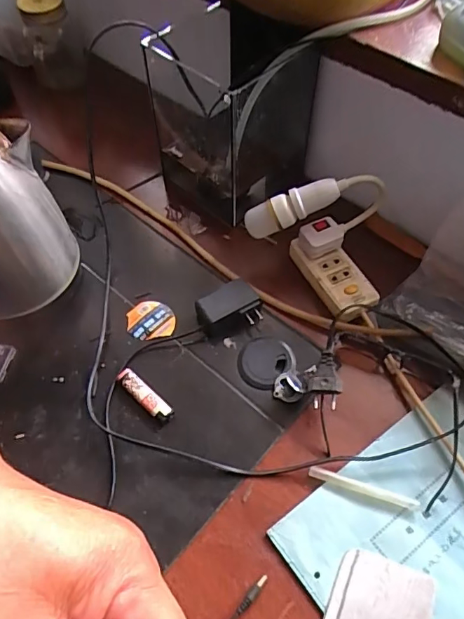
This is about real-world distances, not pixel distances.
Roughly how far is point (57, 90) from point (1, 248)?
430mm

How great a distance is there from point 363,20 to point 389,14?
0.034 meters

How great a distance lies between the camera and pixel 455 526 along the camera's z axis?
439 mm

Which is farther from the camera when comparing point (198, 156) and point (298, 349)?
point (198, 156)

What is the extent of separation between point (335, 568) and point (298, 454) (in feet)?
0.345

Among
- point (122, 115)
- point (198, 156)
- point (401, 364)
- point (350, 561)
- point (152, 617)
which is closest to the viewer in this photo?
point (152, 617)

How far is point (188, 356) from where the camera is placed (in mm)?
541

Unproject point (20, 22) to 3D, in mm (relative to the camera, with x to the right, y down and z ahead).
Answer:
(-327, -443, 737)

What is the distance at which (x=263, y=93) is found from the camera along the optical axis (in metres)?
0.532

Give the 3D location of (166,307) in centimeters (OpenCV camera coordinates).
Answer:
(-8.0, -0.3, 57.7)

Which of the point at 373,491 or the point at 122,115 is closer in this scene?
the point at 373,491

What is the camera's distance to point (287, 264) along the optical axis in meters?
0.615

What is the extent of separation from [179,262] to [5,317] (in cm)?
22.0

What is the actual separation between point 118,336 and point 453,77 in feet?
1.488

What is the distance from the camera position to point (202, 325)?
54.2cm

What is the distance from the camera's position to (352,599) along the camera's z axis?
1.347 feet

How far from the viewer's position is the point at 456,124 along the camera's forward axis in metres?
0.492

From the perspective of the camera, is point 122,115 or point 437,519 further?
point 122,115

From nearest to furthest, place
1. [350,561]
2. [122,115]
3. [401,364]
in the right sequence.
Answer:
[350,561] → [401,364] → [122,115]

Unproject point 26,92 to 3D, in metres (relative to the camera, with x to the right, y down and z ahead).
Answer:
(-0.366, -0.385, 0.847)

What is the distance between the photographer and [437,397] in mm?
512

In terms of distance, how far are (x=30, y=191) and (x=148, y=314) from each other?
0.184 meters

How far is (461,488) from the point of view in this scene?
454 mm
